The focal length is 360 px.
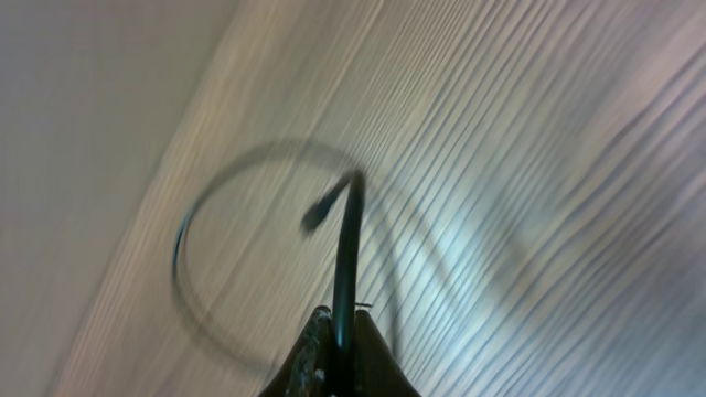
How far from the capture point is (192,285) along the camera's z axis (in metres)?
0.386

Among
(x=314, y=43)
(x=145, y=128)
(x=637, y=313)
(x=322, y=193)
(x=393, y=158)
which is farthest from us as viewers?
(x=145, y=128)

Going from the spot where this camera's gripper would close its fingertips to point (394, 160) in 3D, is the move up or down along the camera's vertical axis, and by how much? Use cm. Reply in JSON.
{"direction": "up", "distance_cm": 6.6}

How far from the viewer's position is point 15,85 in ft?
0.943

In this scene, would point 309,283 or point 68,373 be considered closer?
point 309,283

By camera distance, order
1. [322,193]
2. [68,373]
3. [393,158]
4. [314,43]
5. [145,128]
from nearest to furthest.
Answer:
[393,158] → [322,193] → [314,43] → [145,128] → [68,373]

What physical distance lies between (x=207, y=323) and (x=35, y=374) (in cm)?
27.2

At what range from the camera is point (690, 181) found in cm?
22.7

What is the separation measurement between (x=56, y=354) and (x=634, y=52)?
26.85 inches

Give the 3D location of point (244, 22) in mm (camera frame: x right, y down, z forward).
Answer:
(-117, -194, 396)

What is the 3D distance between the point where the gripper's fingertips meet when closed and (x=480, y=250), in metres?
0.204

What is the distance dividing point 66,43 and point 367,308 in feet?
1.110

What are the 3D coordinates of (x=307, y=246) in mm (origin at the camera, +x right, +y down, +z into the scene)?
(-40, 46, 334)

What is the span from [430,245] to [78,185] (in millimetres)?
359

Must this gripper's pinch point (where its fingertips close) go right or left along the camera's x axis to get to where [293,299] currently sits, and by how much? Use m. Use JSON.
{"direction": "left", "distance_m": 0.052}

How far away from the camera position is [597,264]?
0.242m

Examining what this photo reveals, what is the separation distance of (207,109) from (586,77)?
0.364 m

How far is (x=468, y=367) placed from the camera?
267 millimetres

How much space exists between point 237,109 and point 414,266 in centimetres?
24.9

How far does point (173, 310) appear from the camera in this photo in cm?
39.4

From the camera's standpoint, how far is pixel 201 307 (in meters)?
0.378

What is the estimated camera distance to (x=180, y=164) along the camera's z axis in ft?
1.352

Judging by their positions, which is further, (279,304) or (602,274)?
(279,304)

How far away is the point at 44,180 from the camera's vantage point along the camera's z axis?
34.0 centimetres

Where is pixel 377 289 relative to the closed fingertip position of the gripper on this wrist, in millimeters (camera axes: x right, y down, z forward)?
(24, 44, 208)

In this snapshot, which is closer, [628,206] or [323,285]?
[628,206]

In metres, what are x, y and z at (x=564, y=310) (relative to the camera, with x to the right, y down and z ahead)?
(0.149, 0.079, 0.247)
